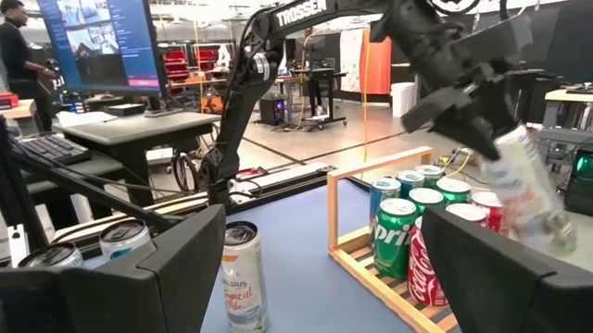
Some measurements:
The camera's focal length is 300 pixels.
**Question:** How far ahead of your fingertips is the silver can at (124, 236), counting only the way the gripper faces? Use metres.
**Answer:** 0.233 m.

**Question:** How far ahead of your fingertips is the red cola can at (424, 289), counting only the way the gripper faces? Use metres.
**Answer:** 0.249 m.

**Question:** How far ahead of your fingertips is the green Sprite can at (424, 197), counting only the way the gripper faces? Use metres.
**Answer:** 0.354 m.

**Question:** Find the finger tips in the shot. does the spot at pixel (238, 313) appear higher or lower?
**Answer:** Lower.

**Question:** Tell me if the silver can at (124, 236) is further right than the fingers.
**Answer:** No.

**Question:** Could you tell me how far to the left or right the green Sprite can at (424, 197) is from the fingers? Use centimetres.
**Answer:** Right 19.8 cm.

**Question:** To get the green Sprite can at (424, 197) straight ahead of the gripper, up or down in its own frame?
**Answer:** Down.

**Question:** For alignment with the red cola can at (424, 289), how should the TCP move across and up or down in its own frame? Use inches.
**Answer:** Right 6.8 in; down 10.3 in.

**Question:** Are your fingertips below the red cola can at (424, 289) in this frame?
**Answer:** No.

